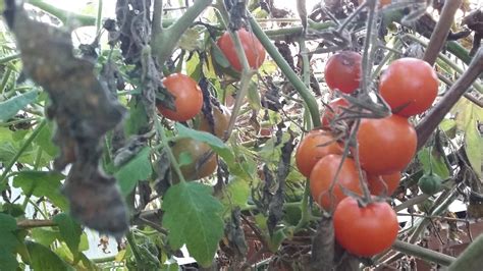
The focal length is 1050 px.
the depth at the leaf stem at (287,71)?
63.3 cm

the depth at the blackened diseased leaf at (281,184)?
65.4 cm

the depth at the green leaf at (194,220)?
57.1 cm

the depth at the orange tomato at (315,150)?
59.0 cm

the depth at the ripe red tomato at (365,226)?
54.5 cm

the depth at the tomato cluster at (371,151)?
55.4 cm

